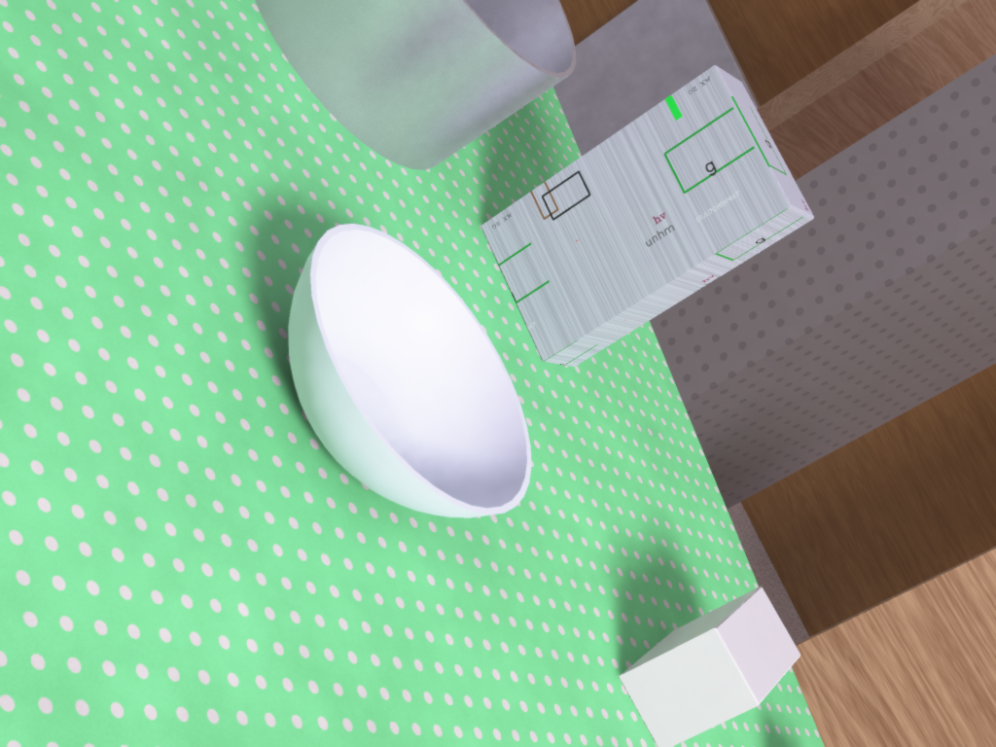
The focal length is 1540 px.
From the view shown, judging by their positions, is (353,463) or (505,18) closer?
(353,463)

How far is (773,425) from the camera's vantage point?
2.46 meters

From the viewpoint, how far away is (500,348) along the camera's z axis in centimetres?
82.2

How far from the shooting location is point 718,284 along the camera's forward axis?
2.29 metres

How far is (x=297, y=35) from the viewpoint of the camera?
78.7 centimetres

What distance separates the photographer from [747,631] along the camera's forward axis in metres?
0.74

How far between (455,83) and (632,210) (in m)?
0.12

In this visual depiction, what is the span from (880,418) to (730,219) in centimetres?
185.3

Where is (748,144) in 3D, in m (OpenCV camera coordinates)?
(0.131, -0.120, 0.805)

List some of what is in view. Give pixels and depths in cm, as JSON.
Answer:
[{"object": "bowl", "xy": [405, 379], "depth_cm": 69.9}]

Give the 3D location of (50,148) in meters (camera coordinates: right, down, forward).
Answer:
(-0.170, -0.086, 0.586)

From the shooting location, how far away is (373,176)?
80.4 cm

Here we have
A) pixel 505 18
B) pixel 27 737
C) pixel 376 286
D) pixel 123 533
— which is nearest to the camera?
pixel 27 737

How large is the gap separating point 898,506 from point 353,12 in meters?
3.08

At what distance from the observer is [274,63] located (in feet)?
2.55

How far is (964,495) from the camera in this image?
11.682 ft

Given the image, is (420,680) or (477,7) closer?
(420,680)

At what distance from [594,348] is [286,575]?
345mm
